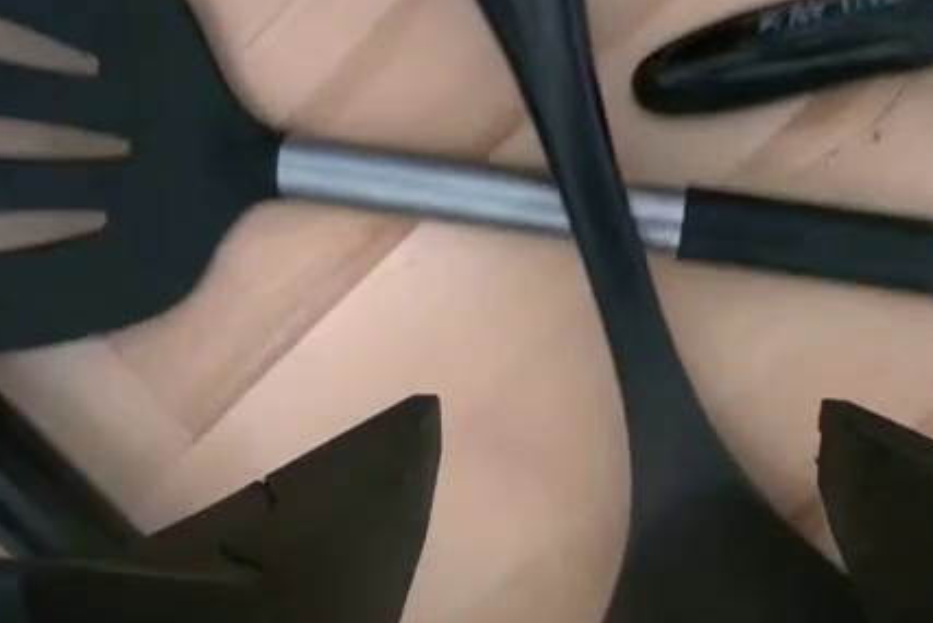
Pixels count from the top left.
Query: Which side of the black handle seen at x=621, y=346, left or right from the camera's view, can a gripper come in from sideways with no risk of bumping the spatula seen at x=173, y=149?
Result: Right
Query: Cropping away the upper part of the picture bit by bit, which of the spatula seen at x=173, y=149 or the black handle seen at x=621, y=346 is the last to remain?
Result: The black handle
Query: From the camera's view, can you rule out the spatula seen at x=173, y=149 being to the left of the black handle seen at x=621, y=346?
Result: No
